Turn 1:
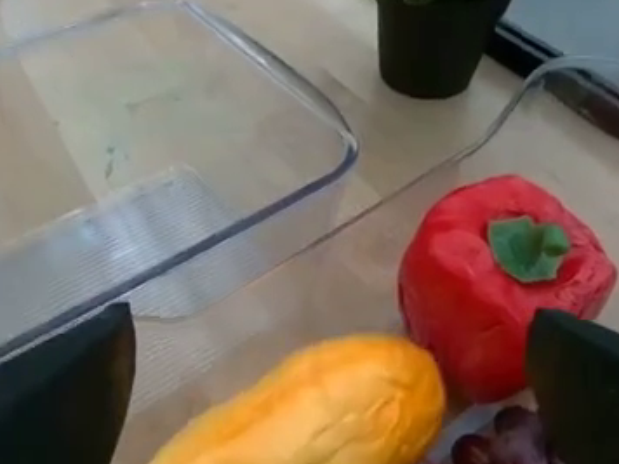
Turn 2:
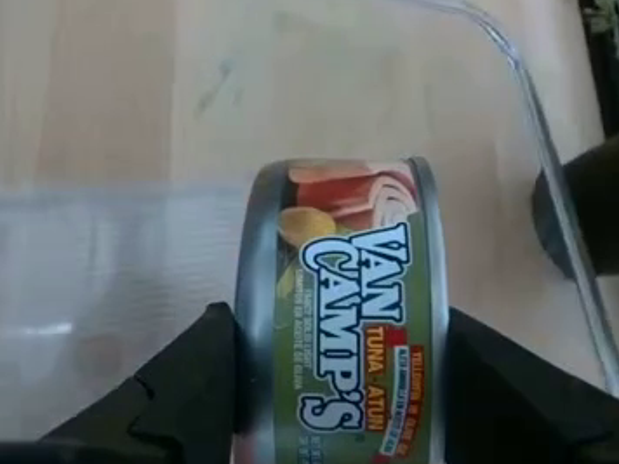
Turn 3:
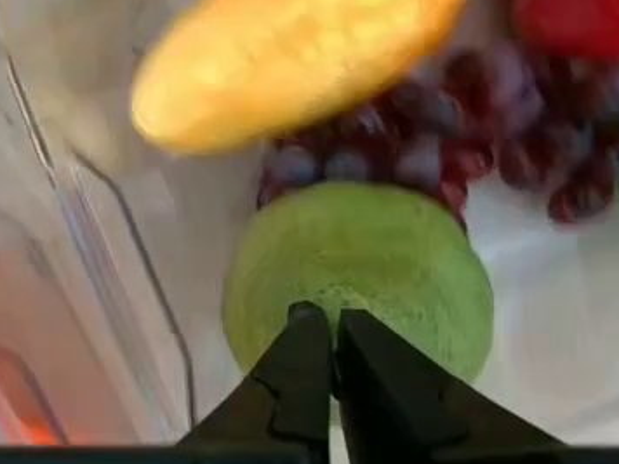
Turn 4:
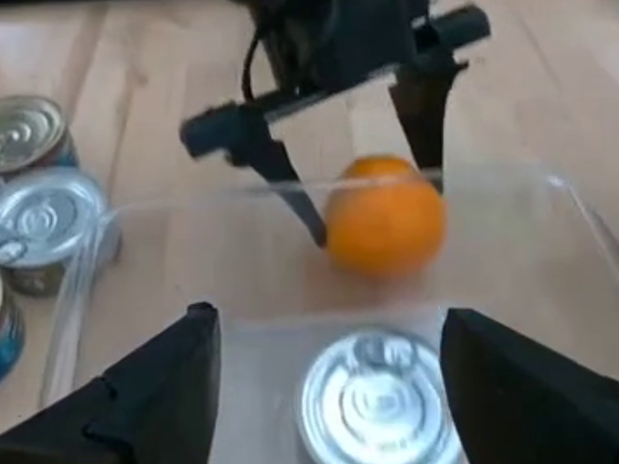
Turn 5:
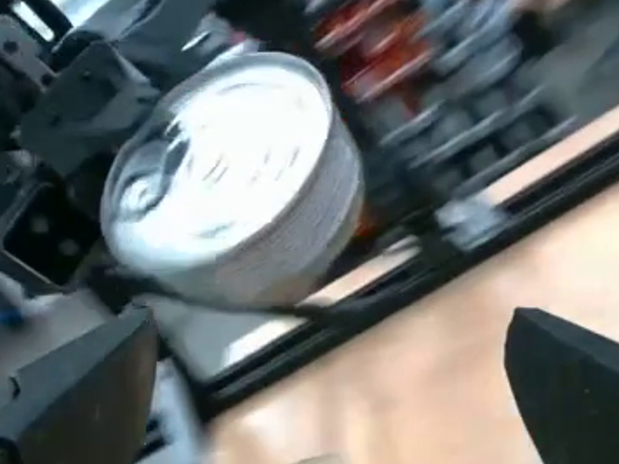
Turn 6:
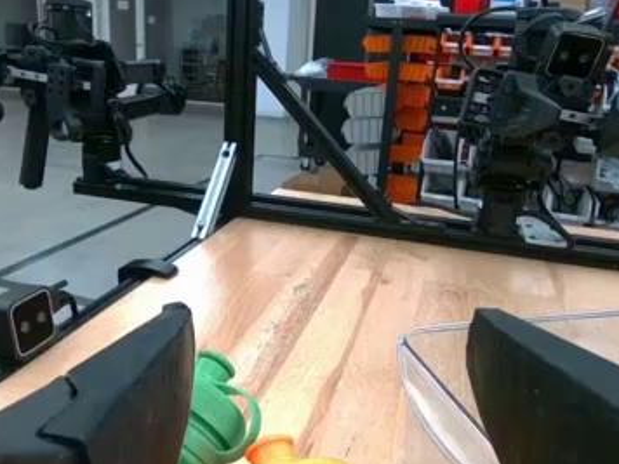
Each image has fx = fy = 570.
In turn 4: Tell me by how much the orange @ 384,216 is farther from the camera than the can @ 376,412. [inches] 2.5 inches
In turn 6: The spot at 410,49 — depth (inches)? 100.4 inches
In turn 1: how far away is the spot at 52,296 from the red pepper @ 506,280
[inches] 8.3 inches
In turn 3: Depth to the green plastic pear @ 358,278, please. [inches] 4.7 inches
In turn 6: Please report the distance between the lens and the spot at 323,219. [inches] 30.6 inches
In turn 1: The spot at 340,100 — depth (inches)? 15.3 inches
